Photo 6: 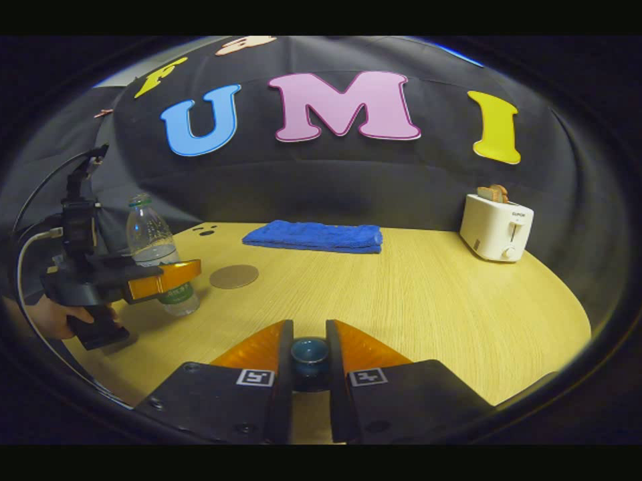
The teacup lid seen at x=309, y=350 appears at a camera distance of 10.4 cm.
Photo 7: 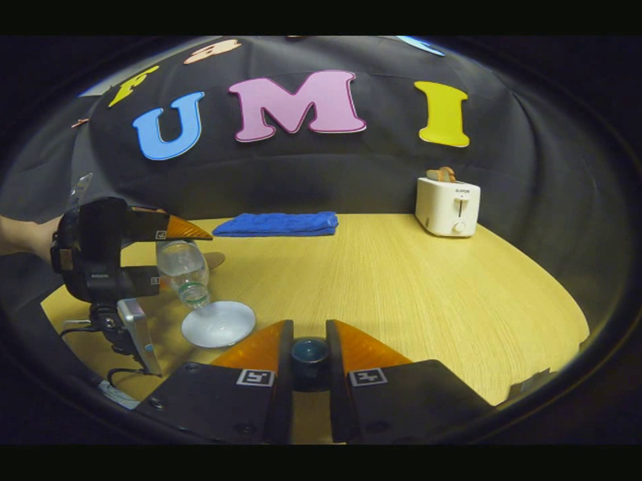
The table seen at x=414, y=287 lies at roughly 32.8 cm from the camera.
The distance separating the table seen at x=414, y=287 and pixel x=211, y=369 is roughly 33.5 cm.
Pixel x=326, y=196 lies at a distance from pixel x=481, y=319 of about 58.9 cm.
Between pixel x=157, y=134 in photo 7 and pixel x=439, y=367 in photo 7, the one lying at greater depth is pixel x=157, y=134 in photo 7.
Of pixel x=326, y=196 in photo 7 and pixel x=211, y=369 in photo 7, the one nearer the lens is pixel x=211, y=369 in photo 7.
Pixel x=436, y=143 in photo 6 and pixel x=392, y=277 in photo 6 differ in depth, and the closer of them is pixel x=392, y=277 in photo 6.
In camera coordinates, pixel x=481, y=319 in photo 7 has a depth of 22.5 cm.
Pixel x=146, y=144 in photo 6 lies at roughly 55.7 cm from the camera.
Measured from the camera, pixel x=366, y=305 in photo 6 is 32.0 cm away.
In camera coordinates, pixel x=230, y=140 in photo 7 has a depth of 57.1 cm.
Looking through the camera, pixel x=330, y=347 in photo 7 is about 10.1 cm away.
